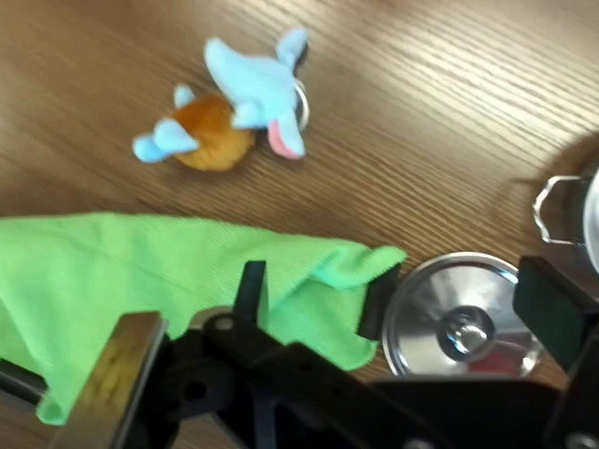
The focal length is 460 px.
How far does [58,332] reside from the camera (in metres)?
0.266

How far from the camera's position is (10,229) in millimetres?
268

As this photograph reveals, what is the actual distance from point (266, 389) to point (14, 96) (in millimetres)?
278

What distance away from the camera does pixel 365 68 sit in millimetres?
269

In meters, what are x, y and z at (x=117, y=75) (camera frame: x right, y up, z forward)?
(-0.108, 0.089, 0.279)

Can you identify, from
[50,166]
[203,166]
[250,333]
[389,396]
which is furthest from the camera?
[50,166]

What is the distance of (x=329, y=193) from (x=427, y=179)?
0.060 m

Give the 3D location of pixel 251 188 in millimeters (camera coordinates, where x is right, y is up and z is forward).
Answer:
(-29, 22, 281)

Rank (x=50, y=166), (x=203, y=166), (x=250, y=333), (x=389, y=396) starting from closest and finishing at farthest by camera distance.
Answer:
(x=389, y=396), (x=250, y=333), (x=203, y=166), (x=50, y=166)

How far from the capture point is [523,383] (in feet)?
0.311

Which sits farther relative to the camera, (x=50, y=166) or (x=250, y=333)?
(x=50, y=166)

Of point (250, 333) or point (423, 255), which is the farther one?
point (423, 255)

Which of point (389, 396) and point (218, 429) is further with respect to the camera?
point (218, 429)

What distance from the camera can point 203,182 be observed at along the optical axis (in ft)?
0.926

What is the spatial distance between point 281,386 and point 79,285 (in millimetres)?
221

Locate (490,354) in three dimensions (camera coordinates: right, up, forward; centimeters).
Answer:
(11.9, -8.2, 28.2)

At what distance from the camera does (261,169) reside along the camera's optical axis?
279 millimetres

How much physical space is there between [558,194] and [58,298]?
29.8 cm

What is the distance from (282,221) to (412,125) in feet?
0.317

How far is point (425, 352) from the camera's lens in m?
0.285

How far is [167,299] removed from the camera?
10.68 inches

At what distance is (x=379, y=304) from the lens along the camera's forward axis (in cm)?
27.9

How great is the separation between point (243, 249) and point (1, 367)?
0.161 m
